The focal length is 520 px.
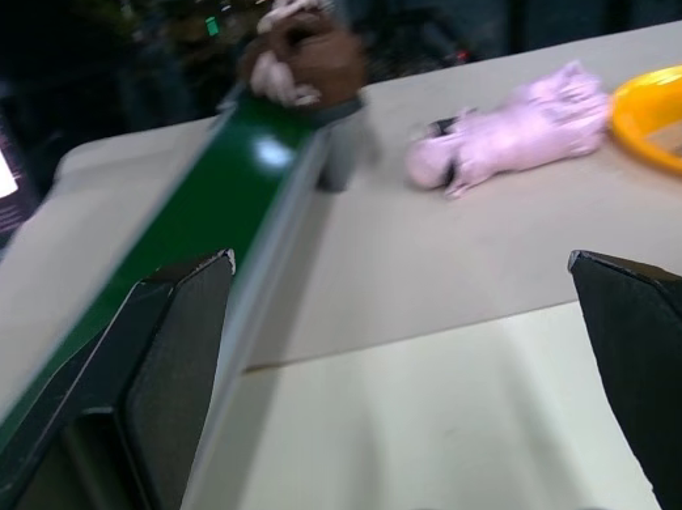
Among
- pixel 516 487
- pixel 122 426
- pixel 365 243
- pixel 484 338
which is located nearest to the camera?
pixel 122 426

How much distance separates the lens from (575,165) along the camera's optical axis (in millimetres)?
406

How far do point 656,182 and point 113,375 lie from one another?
409 mm

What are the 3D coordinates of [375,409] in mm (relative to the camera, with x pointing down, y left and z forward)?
(81, -18, 272)

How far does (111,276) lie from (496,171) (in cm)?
28.7

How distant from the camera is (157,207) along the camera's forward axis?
319 millimetres

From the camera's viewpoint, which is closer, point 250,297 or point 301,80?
point 250,297

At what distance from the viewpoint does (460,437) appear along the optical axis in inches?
9.88

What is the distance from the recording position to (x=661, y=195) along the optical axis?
0.360 m

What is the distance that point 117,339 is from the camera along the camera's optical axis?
69mm

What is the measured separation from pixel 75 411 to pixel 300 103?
1.118 ft

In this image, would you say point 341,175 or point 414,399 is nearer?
point 414,399

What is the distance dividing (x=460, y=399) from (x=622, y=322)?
0.635 feet

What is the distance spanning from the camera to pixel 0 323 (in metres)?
0.377

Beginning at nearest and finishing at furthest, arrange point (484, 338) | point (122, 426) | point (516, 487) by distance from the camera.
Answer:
point (122, 426) → point (516, 487) → point (484, 338)

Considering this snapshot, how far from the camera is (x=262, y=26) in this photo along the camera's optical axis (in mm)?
388

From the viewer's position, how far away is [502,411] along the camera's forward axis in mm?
257

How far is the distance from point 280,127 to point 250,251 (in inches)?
5.58

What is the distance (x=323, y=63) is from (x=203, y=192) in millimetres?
126

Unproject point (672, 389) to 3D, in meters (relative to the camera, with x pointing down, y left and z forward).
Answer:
(0.019, -0.047, 0.071)

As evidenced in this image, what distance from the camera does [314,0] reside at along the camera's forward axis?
15.03 inches

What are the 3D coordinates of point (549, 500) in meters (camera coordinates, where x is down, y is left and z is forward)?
(0.106, -0.089, 0.220)

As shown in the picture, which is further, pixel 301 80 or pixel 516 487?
pixel 301 80
